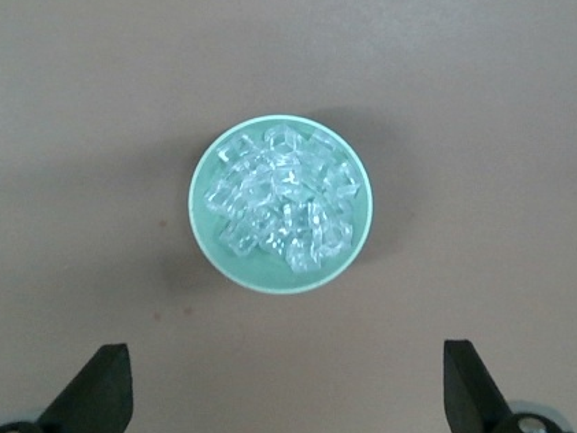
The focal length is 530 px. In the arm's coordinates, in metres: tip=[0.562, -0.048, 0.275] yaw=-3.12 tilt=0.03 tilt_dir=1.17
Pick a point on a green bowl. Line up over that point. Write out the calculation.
Green bowl: pixel (266, 273)
Where the gripper would land: (309, 187)
Gap right in the picture ≈ -0.034 m
Gap up in the picture ≈ -0.066 m
Picture right, in the arm's axes = (cos(yaw), sin(yaw)) = (cos(-3.12), sin(-3.12)) = (-1.000, -0.022)
Picture up, in the arm's axes = (-sin(yaw), cos(yaw)) = (0.022, -1.000)
Move = gap right × picture right + gap up × picture up = -0.034 × (-1.000, -0.022) + (-0.066) × (0.022, -1.000) = (0.033, 0.067) m
Target = tip + move = (0.562, -0.048) + (0.033, 0.067) = (0.595, 0.019) m
Length of the move = √(0.033² + 0.067²) = 0.075 m
Lined up before moving (within 0.02 m)? 0.075 ≥ 0.02, so no
